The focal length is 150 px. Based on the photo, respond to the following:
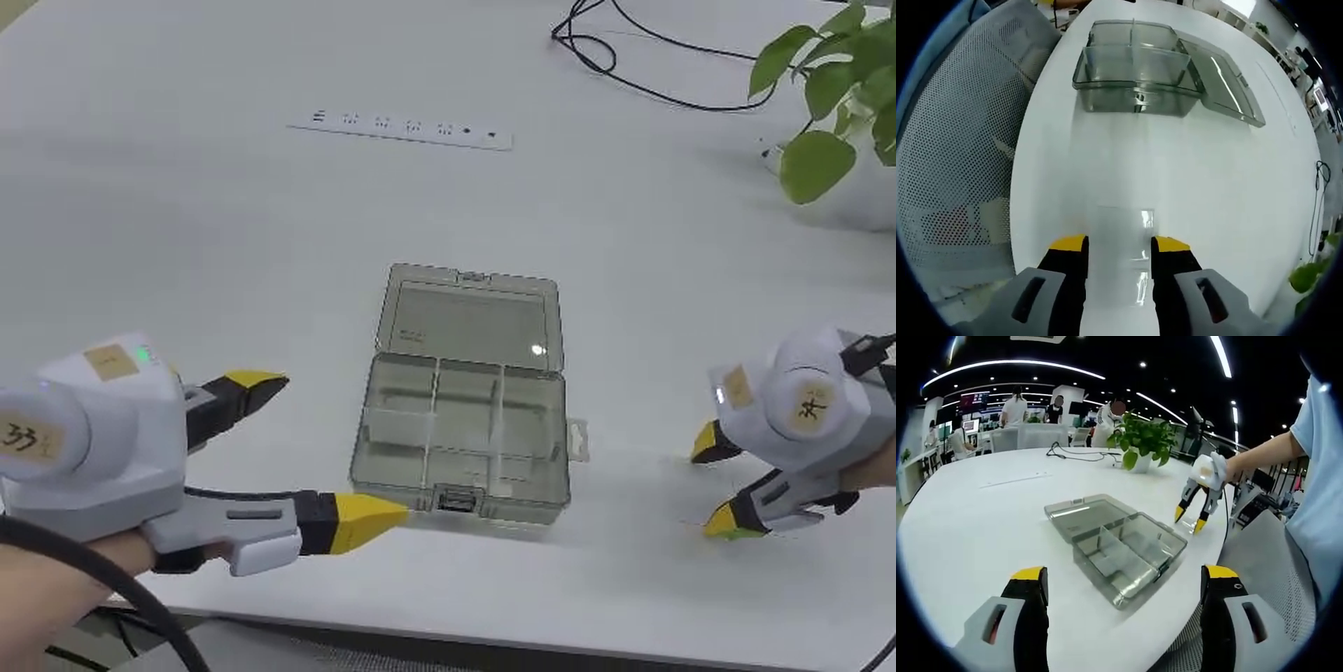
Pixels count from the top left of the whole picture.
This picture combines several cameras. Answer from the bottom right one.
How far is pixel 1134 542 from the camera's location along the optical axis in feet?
0.916

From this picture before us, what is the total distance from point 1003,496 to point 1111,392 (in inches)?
217.23

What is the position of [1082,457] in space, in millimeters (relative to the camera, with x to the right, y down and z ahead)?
(-240, -272, 829)

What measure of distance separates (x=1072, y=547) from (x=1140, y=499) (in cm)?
28.7

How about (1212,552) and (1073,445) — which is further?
(1073,445)

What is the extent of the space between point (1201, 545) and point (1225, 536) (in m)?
0.137

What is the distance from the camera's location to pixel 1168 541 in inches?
10.22

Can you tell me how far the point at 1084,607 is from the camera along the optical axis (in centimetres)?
14.8

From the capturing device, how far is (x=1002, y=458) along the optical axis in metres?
0.590

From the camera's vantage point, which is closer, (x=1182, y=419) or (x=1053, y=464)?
(x=1053, y=464)

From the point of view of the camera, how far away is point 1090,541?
22.4cm

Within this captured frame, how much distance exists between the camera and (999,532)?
0.205m

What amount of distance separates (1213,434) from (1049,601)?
5.855m

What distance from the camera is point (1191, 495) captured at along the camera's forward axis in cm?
34.1

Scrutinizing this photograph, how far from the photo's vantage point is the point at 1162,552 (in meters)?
0.266

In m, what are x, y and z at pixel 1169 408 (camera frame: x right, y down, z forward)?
(1.663, -3.393, 4.315)

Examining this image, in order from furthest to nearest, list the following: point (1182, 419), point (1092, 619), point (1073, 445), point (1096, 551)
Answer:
1. point (1182, 419)
2. point (1073, 445)
3. point (1096, 551)
4. point (1092, 619)
